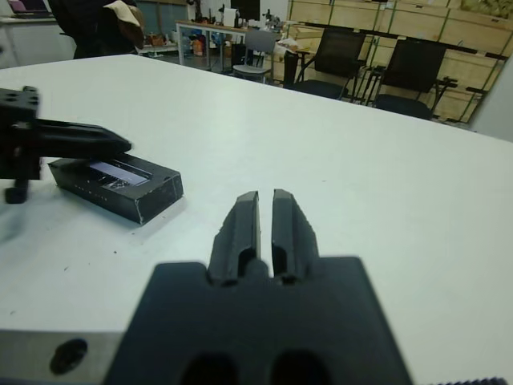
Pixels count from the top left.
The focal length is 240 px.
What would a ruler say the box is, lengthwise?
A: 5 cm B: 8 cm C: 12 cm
C
